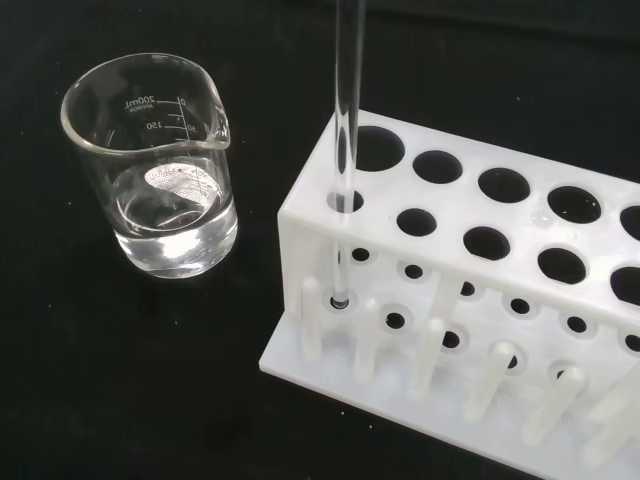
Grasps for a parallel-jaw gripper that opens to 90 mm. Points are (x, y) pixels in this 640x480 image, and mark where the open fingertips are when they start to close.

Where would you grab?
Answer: [[56, 172], [244, 125]]

